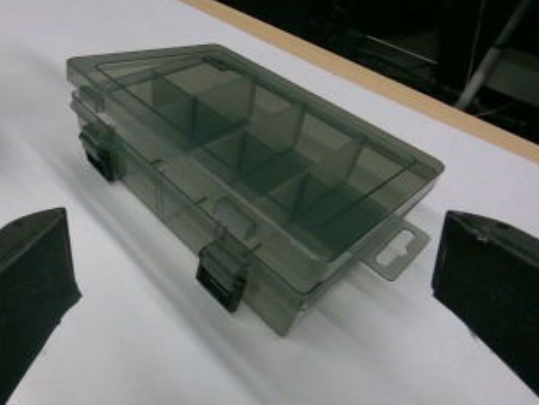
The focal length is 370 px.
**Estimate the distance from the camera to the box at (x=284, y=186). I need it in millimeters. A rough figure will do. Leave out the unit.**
195

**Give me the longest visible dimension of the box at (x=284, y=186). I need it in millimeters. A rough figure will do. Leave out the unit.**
211

